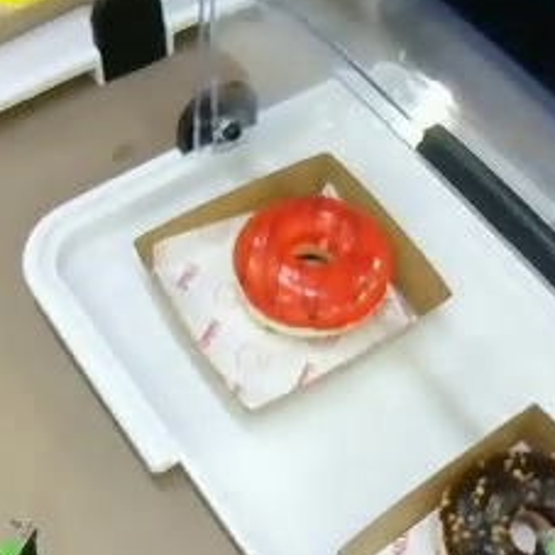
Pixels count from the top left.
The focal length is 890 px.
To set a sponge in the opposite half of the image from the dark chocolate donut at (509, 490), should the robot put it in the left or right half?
left
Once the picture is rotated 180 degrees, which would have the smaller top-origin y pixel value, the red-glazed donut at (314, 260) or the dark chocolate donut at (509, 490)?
the dark chocolate donut
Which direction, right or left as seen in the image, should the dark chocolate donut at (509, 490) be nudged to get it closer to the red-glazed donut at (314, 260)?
left
